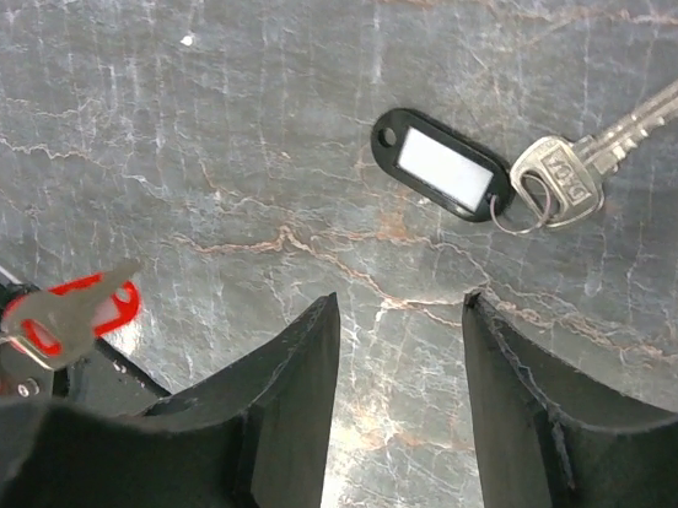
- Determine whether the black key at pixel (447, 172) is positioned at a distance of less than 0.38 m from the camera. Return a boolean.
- True
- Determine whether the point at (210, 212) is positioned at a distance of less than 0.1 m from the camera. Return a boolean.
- False
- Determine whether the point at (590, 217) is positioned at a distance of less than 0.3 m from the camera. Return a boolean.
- True
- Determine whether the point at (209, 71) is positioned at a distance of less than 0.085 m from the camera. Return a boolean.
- False
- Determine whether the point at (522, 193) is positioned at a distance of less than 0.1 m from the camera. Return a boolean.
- False
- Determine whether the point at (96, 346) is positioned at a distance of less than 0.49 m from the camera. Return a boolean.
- True
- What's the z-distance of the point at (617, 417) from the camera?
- That's 0.063 m.
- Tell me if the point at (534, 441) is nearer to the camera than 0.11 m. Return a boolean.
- True
